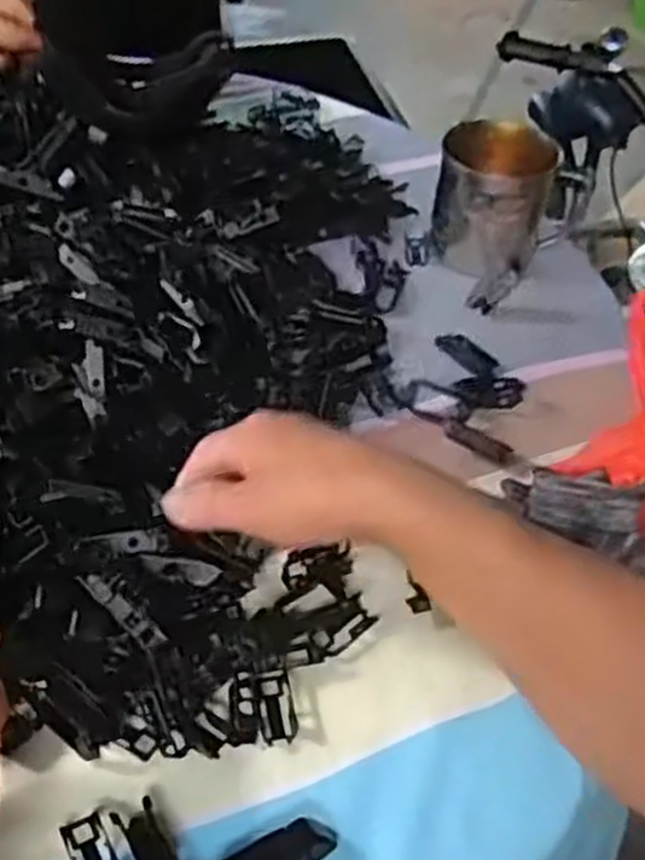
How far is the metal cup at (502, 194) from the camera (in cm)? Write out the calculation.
Opposite edges: (487, 119), (488, 289)
Physical span ≈ 13.6 cm
Span in pixels = √((488 − 487)² + (289 − 119)²) = 170 px
Focal length ≈ 920 px
Distance from the camera = focal length × physical span ÷ span in pixels = 920 × 13.6 ÷ 170 = 73.6 cm
